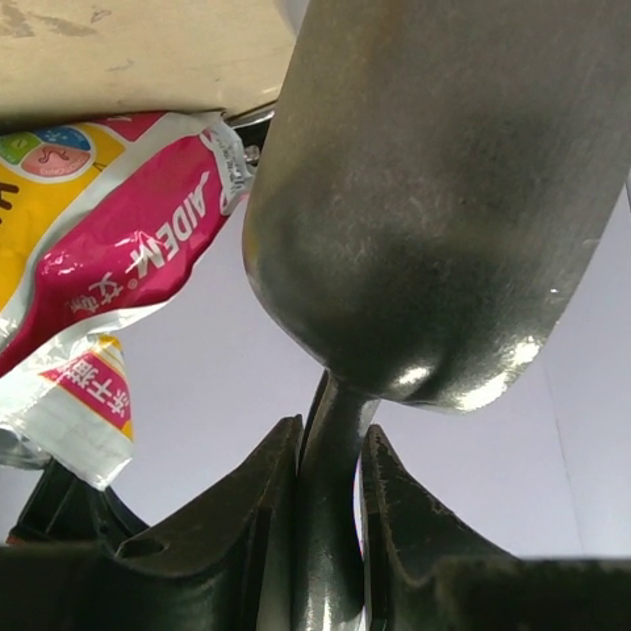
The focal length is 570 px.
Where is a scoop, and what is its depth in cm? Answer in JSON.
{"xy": [458, 125], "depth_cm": 8.1}
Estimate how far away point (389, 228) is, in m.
0.085
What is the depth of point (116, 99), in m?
0.395
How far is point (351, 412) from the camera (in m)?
0.101
